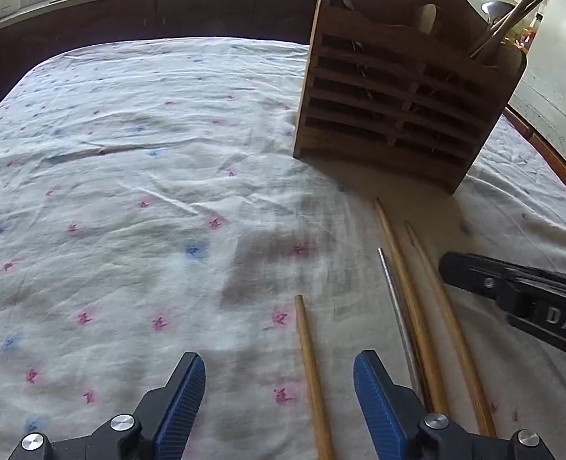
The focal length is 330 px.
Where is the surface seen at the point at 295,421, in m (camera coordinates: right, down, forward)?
(0.005, 0.076, 0.116)

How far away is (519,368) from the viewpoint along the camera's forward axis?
145 millimetres

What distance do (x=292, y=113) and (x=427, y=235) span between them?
161 millimetres

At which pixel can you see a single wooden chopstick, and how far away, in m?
[318, 411], 0.117 m

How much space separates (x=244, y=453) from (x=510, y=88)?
0.875ft

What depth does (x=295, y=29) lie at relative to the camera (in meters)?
1.07

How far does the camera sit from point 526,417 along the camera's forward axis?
4.87 inches

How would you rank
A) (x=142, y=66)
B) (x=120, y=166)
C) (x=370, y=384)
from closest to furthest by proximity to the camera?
(x=370, y=384)
(x=120, y=166)
(x=142, y=66)

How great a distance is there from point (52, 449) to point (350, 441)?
4.36 inches

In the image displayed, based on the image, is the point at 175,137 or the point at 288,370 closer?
the point at 288,370

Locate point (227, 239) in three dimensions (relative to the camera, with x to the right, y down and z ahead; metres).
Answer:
(-0.030, 0.005, 0.175)

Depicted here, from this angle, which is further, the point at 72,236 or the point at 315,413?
the point at 72,236

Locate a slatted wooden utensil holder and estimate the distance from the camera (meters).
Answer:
(398, 106), 0.204 meters

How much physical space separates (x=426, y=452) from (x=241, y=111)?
276mm

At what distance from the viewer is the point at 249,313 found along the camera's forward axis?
0.15 m

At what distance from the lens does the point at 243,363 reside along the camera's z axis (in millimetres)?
130

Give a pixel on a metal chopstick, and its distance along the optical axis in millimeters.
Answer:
(401,320), 155 millimeters

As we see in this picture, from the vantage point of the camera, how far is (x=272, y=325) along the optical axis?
0.474 ft

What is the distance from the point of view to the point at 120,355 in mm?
122

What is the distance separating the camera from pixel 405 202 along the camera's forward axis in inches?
8.90
